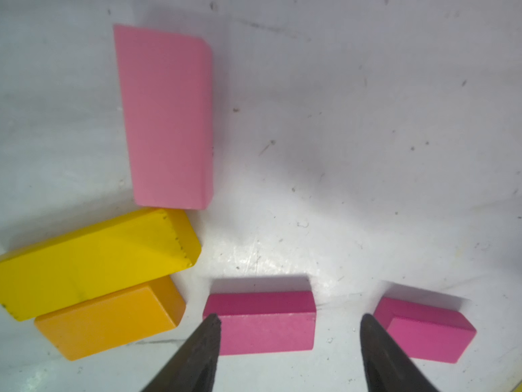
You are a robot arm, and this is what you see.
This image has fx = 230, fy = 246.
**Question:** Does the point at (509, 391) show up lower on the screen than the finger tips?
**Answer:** yes

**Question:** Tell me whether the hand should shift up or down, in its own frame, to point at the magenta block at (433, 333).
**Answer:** down

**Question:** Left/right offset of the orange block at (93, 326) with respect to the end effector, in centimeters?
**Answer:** left by 10.0 centimeters

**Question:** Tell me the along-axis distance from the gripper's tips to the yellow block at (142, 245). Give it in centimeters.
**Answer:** 1.9 centimeters

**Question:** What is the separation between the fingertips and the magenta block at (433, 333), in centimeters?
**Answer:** 9.5 centimeters

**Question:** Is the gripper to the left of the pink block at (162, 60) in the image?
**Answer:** no

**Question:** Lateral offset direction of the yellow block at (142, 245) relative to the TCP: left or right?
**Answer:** left

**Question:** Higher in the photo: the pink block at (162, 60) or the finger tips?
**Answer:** the pink block at (162, 60)

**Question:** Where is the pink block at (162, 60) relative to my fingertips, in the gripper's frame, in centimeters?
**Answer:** left by 4.4 centimeters, up by 9.2 centimeters, forward by 2.6 centimeters

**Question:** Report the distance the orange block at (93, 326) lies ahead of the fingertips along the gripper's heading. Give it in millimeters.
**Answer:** 12 millimeters

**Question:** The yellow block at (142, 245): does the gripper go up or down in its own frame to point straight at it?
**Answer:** up

